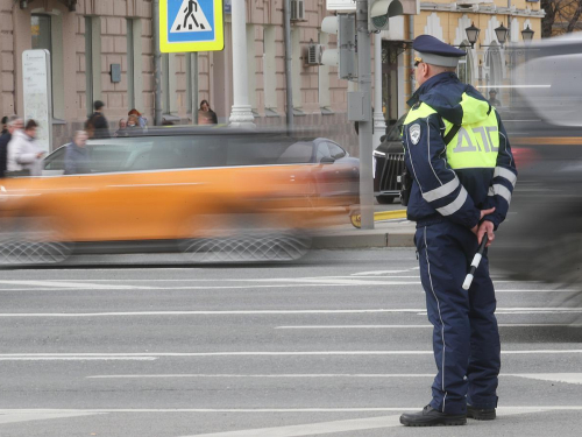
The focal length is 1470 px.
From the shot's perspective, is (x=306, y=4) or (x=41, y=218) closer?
(x=41, y=218)

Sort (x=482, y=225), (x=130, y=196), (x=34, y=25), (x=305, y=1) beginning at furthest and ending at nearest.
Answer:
(x=305, y=1) → (x=34, y=25) → (x=130, y=196) → (x=482, y=225)

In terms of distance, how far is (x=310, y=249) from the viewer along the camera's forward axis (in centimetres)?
1612

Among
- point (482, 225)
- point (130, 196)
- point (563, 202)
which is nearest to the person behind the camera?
point (482, 225)

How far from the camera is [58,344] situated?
10109 millimetres

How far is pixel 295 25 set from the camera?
3822cm

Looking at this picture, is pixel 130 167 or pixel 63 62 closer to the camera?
pixel 130 167

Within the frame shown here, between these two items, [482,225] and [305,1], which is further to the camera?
[305,1]

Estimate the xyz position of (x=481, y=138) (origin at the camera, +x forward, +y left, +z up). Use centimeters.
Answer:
(690, -89, 38)

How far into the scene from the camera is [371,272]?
15.2 metres

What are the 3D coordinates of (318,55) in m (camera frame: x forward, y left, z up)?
(38.18, -0.71, 4.24)

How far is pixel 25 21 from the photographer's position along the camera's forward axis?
27.4 metres

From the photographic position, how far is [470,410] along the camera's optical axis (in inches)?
277

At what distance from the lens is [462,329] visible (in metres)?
6.82

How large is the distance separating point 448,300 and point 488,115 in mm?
885

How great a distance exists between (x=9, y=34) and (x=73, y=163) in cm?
1153

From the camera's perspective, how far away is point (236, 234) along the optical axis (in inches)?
619

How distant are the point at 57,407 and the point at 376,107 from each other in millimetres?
27657

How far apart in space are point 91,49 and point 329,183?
48.0ft

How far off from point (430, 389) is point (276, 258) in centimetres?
796

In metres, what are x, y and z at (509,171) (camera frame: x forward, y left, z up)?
(6.97, -1.04, 0.22)

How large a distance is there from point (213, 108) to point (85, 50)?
18.9 ft

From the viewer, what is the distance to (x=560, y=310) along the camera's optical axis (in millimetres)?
11028
